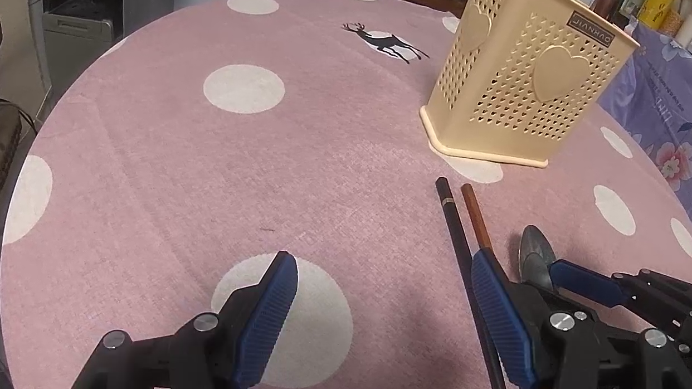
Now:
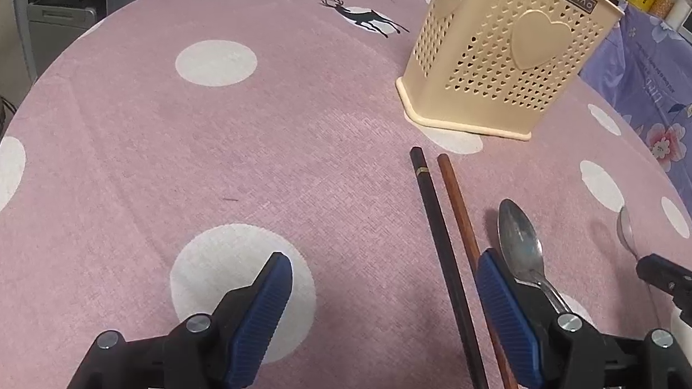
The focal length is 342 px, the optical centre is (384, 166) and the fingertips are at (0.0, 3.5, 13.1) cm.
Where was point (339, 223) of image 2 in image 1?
[371, 253]
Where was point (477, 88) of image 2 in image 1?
[499, 119]
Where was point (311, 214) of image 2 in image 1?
[345, 244]
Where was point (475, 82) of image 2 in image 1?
[498, 114]
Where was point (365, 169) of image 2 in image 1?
[394, 199]
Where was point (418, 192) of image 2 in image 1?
[444, 222]
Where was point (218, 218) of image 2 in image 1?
[255, 248]
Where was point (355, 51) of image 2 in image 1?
[379, 79]
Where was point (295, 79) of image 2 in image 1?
[323, 108]
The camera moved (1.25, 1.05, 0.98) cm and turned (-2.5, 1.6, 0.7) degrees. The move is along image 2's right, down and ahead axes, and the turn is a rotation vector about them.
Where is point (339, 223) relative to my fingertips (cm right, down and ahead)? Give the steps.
Match in image 1: (371, 253)
Lens distortion: small
Without the rotation = (371, 253) rotated by (2.5, -1.6, -0.7) degrees = (363, 238)
Disparity in x = 363 − 339 = 24 px
Pixels from centre = 363 − 384 = -21 px
Depth = (focal length × move right − pixels from centre × move ahead) ÷ disparity = (342 × 1.25 − (-21) × 0.98) ÷ 24 = (427.5 − (-20.58)) ÷ 24 = 448.08 ÷ 24 = 18.7 cm
Right of the camera = (x − centre x) × depth ÷ focal length = (339 − 384) × 18.7 ÷ 342 = -2.5 cm
Down from the camera = (y − centre y) × depth ÷ focal length = (223 − 166) × 18.7 ÷ 342 = 3.1 cm
Offset = (right, down, depth) − fingertips = (-2.5, 3.1, 18.7) − (0.0, 3.5, 13.1) = (-2.5, -0.4, 5.6) cm
Between the fingers? no
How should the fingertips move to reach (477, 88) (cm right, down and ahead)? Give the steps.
Match in image 1: (499, 119)
Lens distortion: too large to triangulate
Estimated depth ≈ 25.1 cm
Right of the camera ≈ 7.1 cm
Down from the camera ≈ -6.0 cm
Offset = (right, down, depth) − fingertips = (7.1, -6.0, 25.1) − (0.0, 3.5, 13.1) = (7.1, -9.5, 12.0) cm
Between the fingers? no
